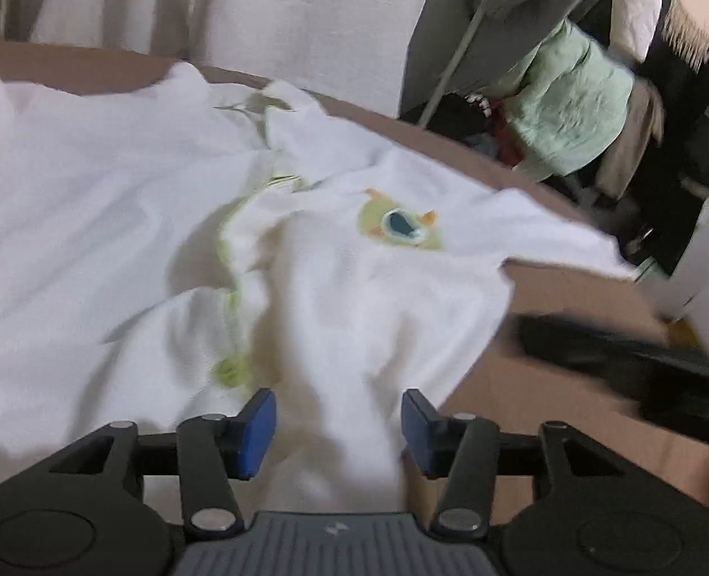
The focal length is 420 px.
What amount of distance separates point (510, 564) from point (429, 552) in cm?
1.3

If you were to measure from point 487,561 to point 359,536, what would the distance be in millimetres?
21

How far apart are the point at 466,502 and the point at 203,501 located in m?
0.047

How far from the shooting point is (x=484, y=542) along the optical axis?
5.8cm

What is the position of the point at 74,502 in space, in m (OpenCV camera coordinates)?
(-0.049, 0.037, 0.056)

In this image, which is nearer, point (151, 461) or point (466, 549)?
point (466, 549)

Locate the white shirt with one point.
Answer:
(103,244)

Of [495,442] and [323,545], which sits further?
[495,442]

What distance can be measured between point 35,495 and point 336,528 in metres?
0.057

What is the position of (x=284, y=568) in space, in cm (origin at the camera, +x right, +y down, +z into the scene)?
(-1.0, 4.0, 5.1)

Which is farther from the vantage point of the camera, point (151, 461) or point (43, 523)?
point (151, 461)

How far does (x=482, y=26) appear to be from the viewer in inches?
35.90

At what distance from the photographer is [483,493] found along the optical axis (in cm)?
6.9

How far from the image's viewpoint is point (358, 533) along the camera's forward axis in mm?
59

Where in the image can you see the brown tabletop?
[535,397]

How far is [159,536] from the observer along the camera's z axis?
0.053 metres

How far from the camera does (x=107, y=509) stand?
56 mm

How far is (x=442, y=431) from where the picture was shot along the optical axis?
0.100 metres

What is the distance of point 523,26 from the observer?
2.850ft
